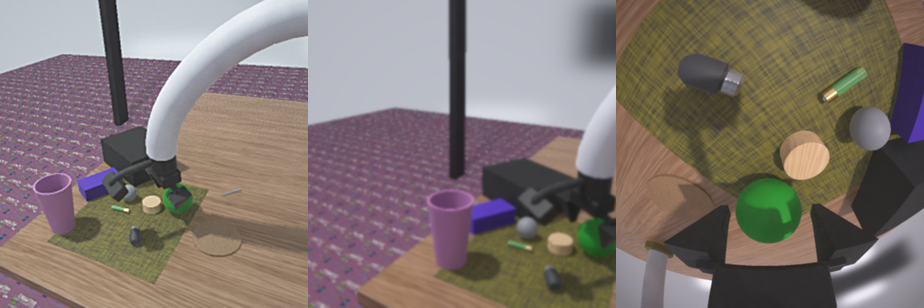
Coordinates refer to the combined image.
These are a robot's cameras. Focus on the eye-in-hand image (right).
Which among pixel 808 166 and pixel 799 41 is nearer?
pixel 799 41

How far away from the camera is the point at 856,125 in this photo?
0.110 metres

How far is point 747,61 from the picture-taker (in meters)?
0.093

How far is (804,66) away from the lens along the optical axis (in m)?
0.099

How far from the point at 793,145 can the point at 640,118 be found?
0.143 metres

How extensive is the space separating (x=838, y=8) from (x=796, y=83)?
7.5 centimetres

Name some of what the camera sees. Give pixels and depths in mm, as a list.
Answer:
- coaster [679,196]: 164 mm
- block [919,92]: 87 mm
- ball [768,210]: 115 mm
- plug [709,75]: 76 mm
- cylinder [803,155]: 124 mm
- battery [843,85]: 101 mm

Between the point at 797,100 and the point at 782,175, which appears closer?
the point at 797,100

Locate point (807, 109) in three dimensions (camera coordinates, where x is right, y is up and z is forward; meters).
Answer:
(0.031, 0.037, 0.122)

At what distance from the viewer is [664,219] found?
0.205 metres

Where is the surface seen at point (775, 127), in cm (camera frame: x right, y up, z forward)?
(0.5, 2.3, 12.9)

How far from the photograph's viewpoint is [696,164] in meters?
0.142

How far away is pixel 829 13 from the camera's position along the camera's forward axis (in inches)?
2.86

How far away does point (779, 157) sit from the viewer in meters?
0.149

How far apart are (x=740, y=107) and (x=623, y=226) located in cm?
42.9

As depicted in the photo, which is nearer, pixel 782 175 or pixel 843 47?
pixel 843 47

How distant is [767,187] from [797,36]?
123 mm

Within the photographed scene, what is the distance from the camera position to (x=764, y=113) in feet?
0.393
